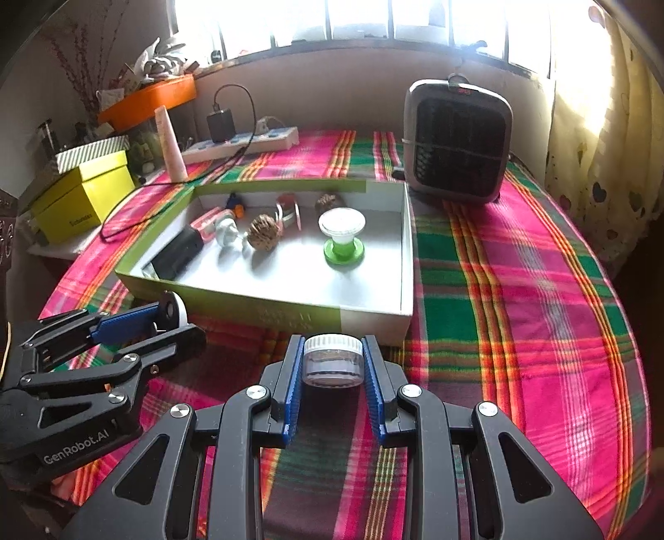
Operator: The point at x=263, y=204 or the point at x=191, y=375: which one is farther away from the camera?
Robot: the point at x=263, y=204
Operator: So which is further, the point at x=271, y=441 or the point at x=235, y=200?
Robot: the point at x=235, y=200
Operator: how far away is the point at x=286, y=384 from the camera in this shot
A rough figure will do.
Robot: about 0.08 metres
